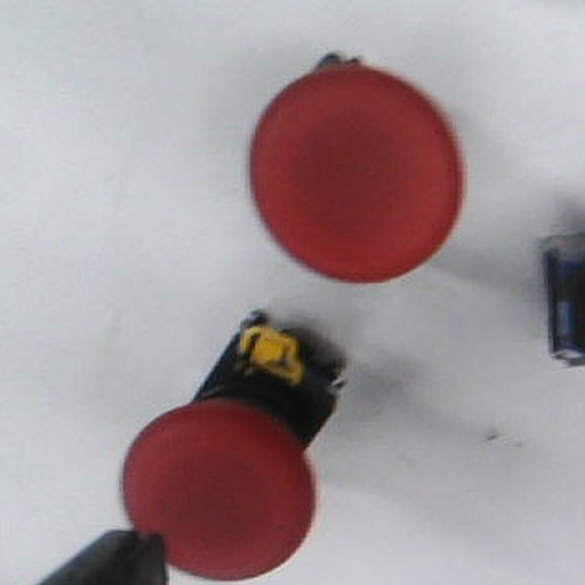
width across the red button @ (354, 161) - 0.04 meters.
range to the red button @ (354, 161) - 0.16 meters.
